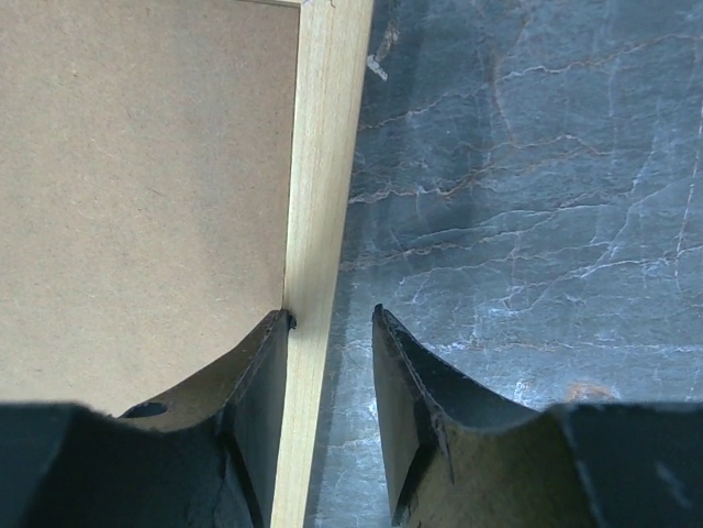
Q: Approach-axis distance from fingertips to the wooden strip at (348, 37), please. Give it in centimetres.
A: 3.1 cm along the approach axis.
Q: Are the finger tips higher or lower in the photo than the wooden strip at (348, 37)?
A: The finger tips are lower in the photo.
